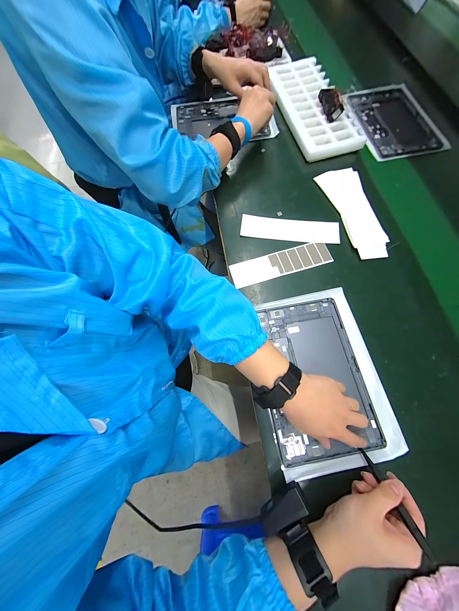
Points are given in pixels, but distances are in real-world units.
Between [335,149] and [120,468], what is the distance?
74.4cm

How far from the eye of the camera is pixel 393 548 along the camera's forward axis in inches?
8.64

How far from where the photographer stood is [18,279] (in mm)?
144

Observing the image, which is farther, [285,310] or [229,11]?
[229,11]

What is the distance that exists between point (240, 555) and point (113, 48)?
740 mm

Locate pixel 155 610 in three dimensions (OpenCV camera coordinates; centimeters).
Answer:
(-8.4, 34.6, 22.2)

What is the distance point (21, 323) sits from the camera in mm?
142

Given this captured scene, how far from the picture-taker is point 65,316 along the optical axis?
16.5cm

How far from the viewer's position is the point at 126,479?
0.220 m

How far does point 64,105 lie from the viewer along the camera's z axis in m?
0.341

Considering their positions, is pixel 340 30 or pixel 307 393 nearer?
pixel 307 393

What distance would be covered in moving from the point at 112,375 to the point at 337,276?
42.0cm

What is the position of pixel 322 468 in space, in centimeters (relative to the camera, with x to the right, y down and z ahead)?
(14.4, 25.1, 30.2)

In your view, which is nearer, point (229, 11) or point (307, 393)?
point (307, 393)

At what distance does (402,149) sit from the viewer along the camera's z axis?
503 mm

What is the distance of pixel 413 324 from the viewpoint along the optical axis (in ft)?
1.208

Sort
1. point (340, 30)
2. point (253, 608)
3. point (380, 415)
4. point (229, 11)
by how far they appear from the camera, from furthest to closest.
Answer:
1. point (340, 30)
2. point (229, 11)
3. point (380, 415)
4. point (253, 608)

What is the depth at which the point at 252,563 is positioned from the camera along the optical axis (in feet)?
0.802

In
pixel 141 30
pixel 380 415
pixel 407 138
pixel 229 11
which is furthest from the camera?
pixel 229 11

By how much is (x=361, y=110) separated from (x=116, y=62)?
638 mm

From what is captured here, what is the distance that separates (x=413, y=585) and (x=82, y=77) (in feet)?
2.806

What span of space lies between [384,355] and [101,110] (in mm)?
632

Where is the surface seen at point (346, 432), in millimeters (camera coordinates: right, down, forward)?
(162, 177, 272)
